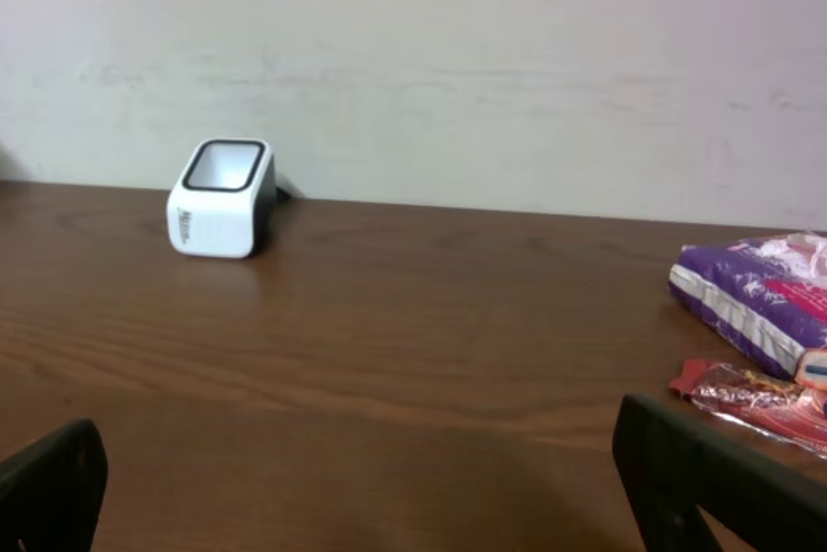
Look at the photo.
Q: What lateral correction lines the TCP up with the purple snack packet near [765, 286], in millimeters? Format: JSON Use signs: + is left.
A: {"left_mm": -297}
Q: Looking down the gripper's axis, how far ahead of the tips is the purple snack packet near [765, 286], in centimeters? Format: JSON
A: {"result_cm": 25.1}
